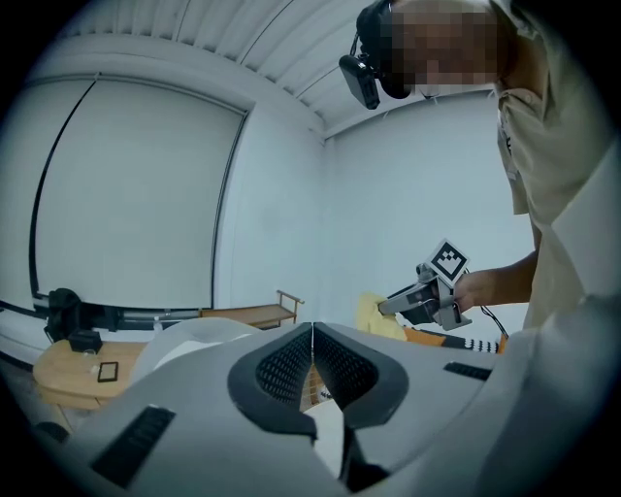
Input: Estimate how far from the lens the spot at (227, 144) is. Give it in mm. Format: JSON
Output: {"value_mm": 1127}
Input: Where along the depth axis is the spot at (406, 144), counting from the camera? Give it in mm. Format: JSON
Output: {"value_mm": 1129}
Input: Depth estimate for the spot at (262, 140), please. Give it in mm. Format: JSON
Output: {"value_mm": 1214}
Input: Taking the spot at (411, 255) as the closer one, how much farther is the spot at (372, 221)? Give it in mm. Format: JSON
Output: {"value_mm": 270}
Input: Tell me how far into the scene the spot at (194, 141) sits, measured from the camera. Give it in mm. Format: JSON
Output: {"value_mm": 918}
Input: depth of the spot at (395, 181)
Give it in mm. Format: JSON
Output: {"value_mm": 1211}
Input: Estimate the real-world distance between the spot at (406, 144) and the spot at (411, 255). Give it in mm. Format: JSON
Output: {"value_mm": 1110}
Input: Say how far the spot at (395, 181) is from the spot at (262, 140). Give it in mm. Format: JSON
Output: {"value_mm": 1347}
